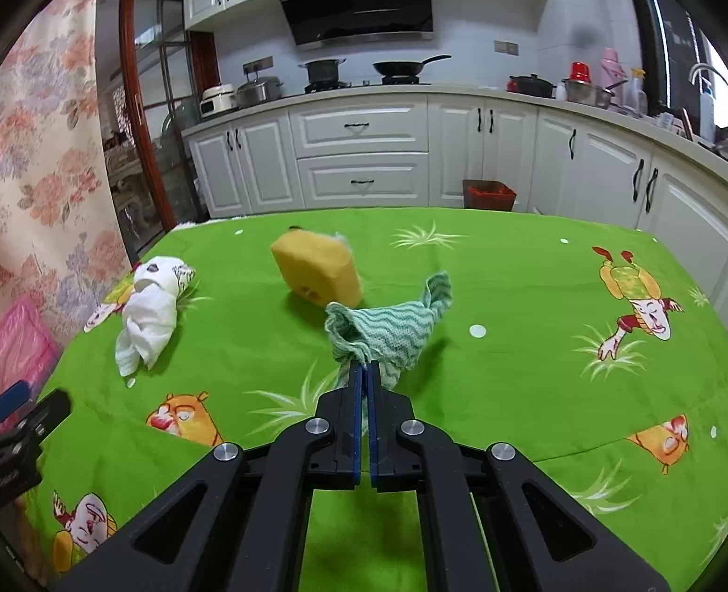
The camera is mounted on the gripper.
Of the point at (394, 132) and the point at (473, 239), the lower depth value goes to the point at (473, 239).
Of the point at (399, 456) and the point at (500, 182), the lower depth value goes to the point at (399, 456).
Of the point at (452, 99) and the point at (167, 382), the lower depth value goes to the point at (167, 382).
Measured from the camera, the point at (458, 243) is 0.27 meters away.
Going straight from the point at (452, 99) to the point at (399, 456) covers 1.55 meters.
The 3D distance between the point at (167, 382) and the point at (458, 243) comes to 0.29 meters.
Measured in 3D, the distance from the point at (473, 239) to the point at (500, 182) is 1.39 meters.
